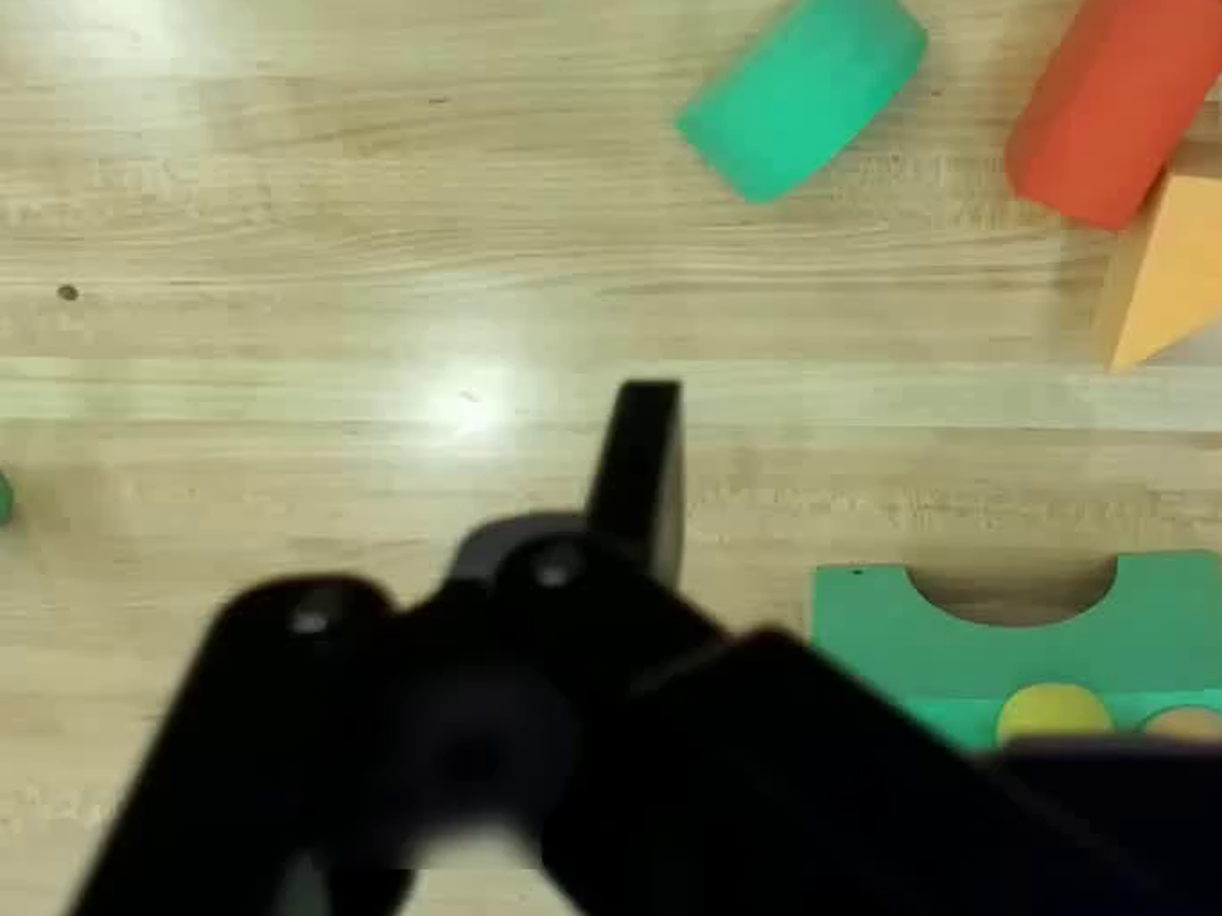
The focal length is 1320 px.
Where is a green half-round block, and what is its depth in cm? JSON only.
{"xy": [822, 74], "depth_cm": 38.1}
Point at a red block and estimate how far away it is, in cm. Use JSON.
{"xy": [1156, 29], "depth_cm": 37.4}
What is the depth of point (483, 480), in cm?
50.3
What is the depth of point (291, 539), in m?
0.516
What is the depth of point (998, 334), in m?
0.464
